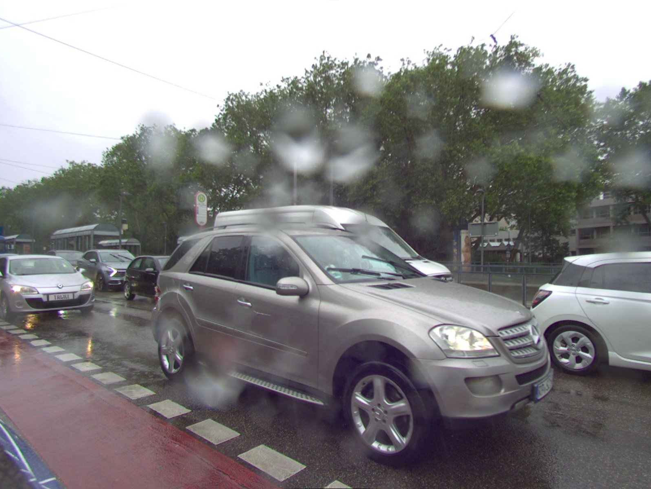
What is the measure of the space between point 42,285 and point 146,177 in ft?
162

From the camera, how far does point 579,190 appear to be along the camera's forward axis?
3270cm

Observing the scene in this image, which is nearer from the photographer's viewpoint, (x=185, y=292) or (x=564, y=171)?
(x=185, y=292)

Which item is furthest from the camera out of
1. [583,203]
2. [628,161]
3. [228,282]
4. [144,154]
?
[144,154]

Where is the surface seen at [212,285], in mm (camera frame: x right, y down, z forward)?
(-1171, 411, 4247)

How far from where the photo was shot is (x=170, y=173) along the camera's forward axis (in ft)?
174

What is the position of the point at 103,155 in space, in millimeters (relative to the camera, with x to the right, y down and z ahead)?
(-38966, -15178, 72521)

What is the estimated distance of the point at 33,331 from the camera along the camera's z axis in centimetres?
881

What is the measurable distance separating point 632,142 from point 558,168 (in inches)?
750

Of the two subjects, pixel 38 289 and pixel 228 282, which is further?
pixel 38 289

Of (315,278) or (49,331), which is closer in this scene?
(315,278)

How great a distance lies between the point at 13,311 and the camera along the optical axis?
902cm

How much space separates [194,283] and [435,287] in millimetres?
2602

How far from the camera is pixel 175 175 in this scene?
55.6 m

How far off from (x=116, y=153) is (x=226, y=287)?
67008 mm

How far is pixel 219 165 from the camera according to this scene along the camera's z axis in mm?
45957

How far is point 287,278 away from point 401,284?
99 centimetres

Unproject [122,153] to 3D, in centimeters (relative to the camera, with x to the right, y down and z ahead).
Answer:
(-3091, -1355, 6262)

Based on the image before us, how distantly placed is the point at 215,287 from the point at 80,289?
738 cm

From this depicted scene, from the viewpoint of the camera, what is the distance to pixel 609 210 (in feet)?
184

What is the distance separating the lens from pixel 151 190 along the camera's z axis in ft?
173

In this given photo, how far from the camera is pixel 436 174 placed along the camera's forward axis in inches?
1309

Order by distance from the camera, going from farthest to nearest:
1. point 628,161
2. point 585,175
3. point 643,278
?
point 628,161, point 585,175, point 643,278
